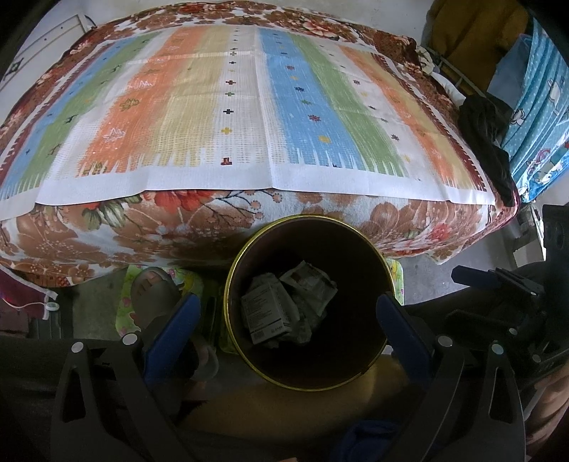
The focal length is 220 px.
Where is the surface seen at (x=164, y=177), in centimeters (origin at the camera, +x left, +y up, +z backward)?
(14.8, 6.9, -22.6)

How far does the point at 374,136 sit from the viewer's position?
1.205 ft

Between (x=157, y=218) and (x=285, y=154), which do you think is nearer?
(x=157, y=218)

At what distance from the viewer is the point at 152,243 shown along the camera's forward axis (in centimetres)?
27.6

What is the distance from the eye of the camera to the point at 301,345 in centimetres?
39.3

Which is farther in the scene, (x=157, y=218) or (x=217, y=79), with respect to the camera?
(x=217, y=79)

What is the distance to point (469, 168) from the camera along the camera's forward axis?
0.451 metres

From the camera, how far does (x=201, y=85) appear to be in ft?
1.056

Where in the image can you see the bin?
(235, 284)

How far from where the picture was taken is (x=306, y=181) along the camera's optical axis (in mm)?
276

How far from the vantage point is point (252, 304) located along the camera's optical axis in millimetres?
386

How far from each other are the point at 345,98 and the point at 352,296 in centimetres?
42.8

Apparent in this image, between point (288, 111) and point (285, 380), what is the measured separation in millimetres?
405

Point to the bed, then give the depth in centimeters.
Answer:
(199, 217), 25.4 centimeters

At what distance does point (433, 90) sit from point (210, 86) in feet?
3.486

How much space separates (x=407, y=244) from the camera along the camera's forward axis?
1.556 feet

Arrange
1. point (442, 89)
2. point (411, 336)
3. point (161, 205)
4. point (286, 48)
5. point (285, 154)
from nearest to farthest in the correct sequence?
point (411, 336)
point (161, 205)
point (285, 154)
point (286, 48)
point (442, 89)

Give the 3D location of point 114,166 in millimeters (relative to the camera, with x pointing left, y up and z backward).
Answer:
(232, 92, -213)

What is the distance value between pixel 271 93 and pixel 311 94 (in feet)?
0.301
